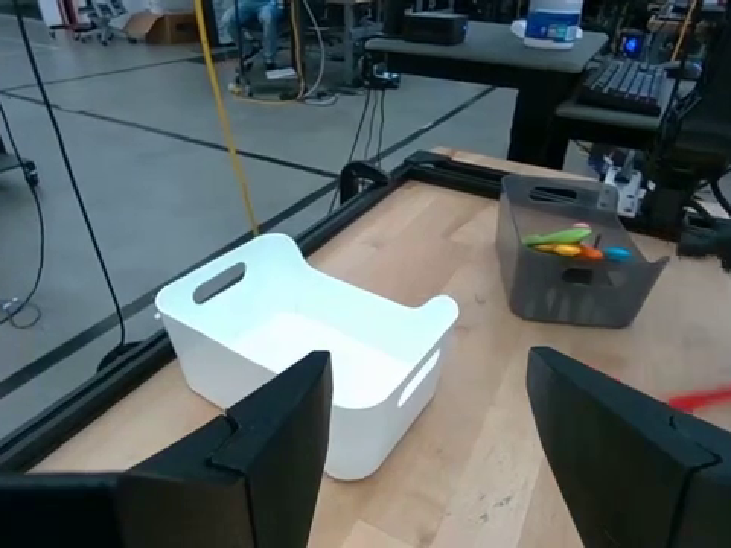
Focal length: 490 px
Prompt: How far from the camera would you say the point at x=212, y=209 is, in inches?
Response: 102.5 inches.

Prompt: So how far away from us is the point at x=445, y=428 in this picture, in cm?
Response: 36.8 centimeters.

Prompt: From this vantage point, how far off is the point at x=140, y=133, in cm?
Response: 356.2 centimeters.

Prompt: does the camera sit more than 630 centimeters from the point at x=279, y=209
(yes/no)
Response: No.

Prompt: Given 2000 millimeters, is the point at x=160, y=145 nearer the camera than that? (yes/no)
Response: No.

